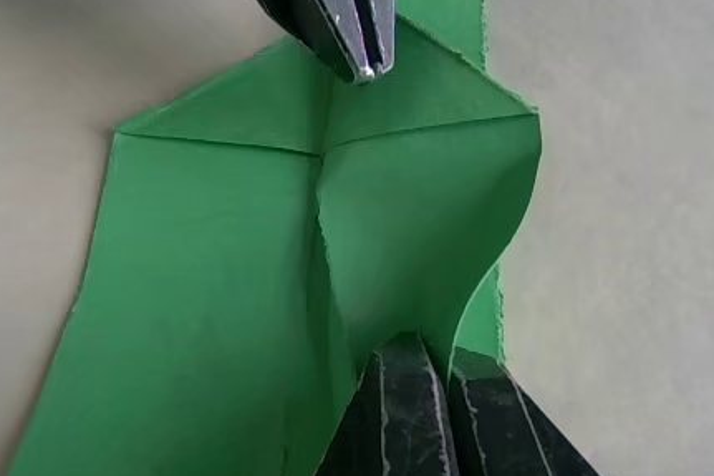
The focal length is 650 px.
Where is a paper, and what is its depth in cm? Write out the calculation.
Pixel: (295, 218)
Edge pixels: (99, 210), (500, 337)
Size in the image = √((500 − 99)² + (337 − 210)²) = 421 px
Physical size ≈ 7.4 cm
Distance from the camera = focal length × physical size / size in the image = 650 × 7.4 / 421 = 11.4 cm
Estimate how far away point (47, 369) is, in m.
0.102
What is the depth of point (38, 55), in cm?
12.4
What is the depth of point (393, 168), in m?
0.116
